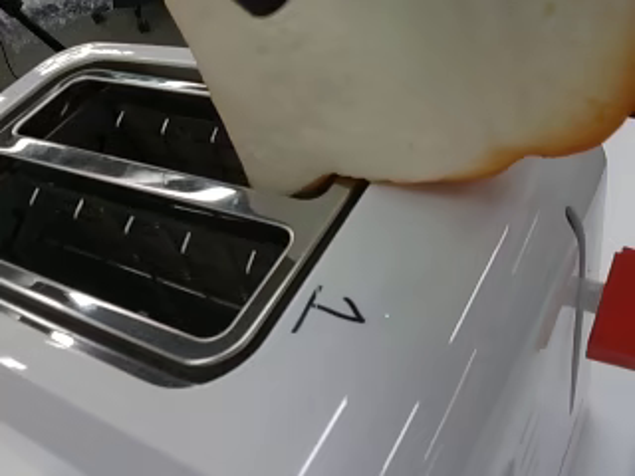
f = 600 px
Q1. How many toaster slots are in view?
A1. Two toaster slots are in view.

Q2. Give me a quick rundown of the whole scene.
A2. A white toaster with shiny metal-rimmed slots fills most of the view, with a handwritten black mark on its top. A pale slice that looks like bread with a browned edge covers the upper part of the frame. A red piece sticks out by a narrow vertical slit on the toaster's right side.

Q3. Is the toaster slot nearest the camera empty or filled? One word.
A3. Empty

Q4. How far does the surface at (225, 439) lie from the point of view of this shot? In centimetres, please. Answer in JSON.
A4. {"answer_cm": 12.1}

